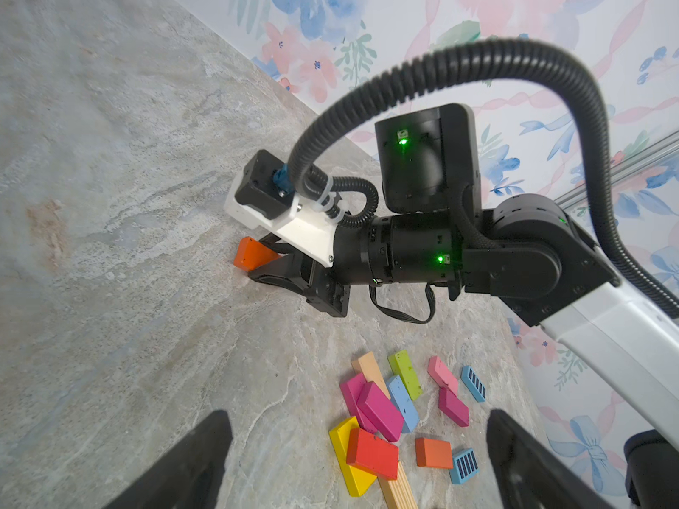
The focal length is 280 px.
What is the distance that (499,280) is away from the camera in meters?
0.182

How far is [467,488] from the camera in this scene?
1.276 ft

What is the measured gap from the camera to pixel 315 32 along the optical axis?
50.2 cm

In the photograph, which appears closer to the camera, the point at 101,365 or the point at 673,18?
the point at 101,365

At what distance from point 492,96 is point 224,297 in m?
0.644

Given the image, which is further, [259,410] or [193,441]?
[259,410]

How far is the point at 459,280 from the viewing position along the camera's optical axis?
21.3 centimetres

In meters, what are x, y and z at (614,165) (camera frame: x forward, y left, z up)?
(0.706, -0.731, 0.222)

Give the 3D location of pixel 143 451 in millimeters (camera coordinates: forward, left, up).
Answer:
(207, 136, -129)

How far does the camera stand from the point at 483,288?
19.3 centimetres

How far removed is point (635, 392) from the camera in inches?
7.37

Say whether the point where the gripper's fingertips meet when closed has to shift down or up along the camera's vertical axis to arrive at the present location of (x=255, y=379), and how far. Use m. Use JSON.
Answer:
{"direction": "down", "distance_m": 0.060}

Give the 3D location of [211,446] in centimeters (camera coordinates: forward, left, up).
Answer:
(8.4, 3.6, -5.2)

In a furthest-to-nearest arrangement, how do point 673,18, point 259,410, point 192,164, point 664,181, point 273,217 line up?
1. point 664,181
2. point 673,18
3. point 192,164
4. point 259,410
5. point 273,217

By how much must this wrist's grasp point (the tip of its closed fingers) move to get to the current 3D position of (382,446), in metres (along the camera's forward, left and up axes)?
(0.202, -0.039, -0.139)

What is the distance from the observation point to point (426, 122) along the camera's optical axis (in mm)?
184

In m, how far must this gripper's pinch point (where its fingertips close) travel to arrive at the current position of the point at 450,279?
0.147

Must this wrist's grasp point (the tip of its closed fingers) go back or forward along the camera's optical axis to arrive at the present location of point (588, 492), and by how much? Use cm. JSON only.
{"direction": "back", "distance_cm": 3.8}

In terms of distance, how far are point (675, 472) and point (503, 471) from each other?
294mm

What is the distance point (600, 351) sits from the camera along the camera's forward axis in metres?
0.186

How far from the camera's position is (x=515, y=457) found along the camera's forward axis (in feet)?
0.240

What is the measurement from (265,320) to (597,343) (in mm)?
287

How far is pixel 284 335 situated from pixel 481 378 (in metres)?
0.445

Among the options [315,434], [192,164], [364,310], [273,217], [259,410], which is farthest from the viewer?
[364,310]

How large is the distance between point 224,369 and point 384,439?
20.3 cm
